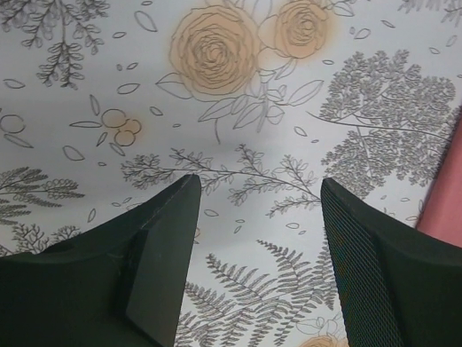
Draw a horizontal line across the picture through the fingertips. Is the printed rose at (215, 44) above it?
Yes.
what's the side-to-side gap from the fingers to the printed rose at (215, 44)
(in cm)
Estimate: 1.8 cm left.
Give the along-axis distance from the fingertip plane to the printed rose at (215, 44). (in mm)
Estimated 45 mm.
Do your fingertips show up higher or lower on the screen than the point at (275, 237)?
The fingertips are higher in the photo.
